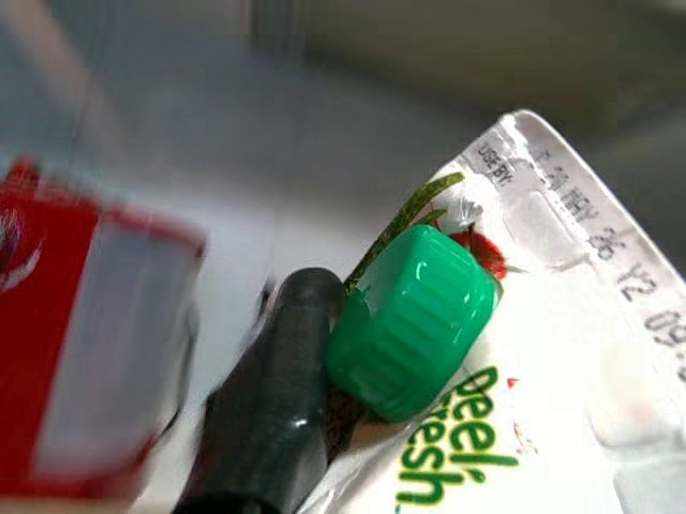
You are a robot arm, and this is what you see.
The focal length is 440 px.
depth of the green screw cap @ (413, 322)	6.1 centimeters.
point (127, 394) camera range	38.0 centimeters.
point-to-point distance point (406, 360)–the green screw cap @ (413, 322)	0.5 centimeters.
viewer distance to point (570, 216)	7.1 centimeters.
Euclidean point (127, 394)–point (50, 220)	16.2 centimeters.
nearer to lens (point (374, 390) / point (50, 220))	Point (374, 390).
depth at point (406, 360)	6.1 centimeters.
estimated depth of point (384, 369)	6.2 centimeters.
